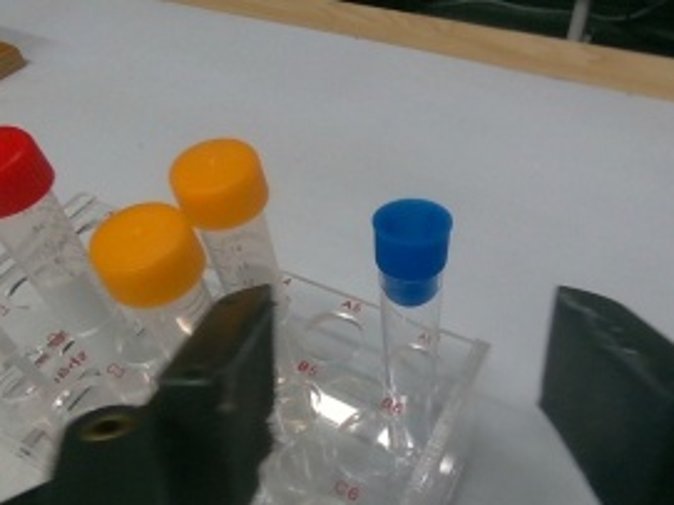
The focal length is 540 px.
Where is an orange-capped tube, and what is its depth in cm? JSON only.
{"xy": [147, 254], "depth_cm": 10.4}
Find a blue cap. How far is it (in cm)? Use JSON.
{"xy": [411, 220], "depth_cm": 11.1}
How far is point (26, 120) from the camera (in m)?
0.367
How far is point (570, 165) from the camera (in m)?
0.302
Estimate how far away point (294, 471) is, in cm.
12.7
